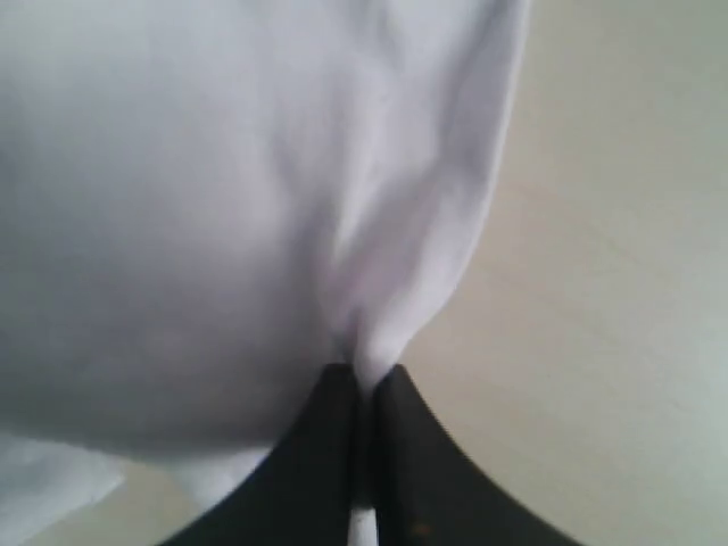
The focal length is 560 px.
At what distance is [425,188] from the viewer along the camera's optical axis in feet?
0.365

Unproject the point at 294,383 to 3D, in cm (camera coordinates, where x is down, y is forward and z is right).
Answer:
(2.9, 12.3, -1.5)

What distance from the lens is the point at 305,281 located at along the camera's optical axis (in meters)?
0.116

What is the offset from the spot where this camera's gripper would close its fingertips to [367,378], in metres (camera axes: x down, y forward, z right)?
(-0.005, -0.003, 0.002)

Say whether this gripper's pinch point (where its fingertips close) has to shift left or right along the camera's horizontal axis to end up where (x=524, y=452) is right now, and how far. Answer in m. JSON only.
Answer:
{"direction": "right", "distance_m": 0.038}

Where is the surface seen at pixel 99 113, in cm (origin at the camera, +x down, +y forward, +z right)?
(-2.6, 10.7, -5.0)

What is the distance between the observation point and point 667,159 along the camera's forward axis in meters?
0.109

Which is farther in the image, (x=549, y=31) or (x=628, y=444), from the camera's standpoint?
(x=628, y=444)

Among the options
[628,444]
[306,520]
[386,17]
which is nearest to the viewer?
[306,520]

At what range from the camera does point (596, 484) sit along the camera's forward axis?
133mm

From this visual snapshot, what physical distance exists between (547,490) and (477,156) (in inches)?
3.23

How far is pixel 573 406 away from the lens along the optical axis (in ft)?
0.417

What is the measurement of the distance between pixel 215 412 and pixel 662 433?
3.98 inches

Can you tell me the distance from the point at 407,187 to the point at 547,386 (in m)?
0.056

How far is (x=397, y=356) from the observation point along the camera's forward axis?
0.395 ft

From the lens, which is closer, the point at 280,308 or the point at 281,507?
the point at 281,507

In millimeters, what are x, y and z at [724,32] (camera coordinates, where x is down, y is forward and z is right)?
(-39, 101, 65)

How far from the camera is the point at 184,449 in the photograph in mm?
129

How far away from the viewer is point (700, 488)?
0.133m

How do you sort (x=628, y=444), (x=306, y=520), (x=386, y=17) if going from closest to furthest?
(x=306, y=520) → (x=386, y=17) → (x=628, y=444)

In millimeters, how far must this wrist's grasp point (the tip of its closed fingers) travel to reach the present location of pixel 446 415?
23

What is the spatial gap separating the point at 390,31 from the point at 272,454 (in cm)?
7.4

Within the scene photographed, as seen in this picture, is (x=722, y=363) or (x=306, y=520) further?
(x=722, y=363)

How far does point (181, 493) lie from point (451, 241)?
0.088 metres

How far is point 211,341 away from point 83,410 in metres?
0.033

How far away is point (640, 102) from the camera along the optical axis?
0.106 metres

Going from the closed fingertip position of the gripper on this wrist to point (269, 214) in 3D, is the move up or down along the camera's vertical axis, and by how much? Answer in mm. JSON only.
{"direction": "up", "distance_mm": 39}
